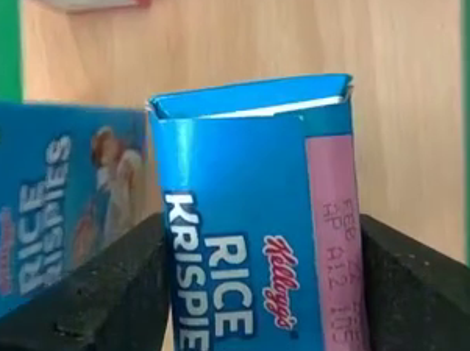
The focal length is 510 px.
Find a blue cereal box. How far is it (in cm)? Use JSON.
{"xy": [253, 139], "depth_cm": 8.6}
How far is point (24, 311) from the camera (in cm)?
6.5
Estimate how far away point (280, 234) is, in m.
0.087
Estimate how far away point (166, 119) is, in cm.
9.4
